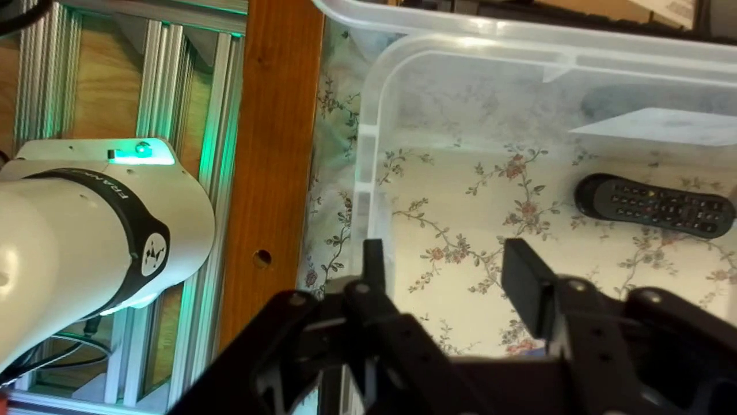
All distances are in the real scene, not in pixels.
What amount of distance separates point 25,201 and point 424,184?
35.8 centimetres

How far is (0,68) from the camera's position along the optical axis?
457 millimetres

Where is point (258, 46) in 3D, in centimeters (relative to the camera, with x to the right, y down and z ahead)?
(-9.6, -14.1, 36.2)

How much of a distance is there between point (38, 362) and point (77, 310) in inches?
10.98

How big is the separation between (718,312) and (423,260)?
37.2 centimetres

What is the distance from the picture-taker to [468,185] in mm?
491

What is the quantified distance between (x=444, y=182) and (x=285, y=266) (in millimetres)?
212

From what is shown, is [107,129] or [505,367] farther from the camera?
[107,129]

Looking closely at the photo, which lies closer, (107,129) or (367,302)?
(367,302)

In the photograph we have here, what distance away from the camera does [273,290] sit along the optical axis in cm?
38.1

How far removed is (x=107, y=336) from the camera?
1.601 feet

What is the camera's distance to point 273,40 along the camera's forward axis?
0.362 metres

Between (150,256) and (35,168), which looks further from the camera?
(35,168)

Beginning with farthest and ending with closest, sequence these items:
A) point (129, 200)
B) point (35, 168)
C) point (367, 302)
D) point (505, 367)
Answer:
1. point (35, 168)
2. point (129, 200)
3. point (367, 302)
4. point (505, 367)

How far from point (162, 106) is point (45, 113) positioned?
0.415 ft

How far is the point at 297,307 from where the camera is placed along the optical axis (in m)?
0.113

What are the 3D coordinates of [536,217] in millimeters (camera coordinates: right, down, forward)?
(195, 8, 499)

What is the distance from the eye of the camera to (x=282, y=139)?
36.8 centimetres

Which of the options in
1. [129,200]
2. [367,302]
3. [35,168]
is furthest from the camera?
[35,168]

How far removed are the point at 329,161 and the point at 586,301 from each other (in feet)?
1.325

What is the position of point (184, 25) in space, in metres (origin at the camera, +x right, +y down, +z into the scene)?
(-0.199, -0.198, 0.452)

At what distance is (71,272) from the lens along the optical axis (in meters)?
0.280

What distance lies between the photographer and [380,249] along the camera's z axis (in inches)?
6.11
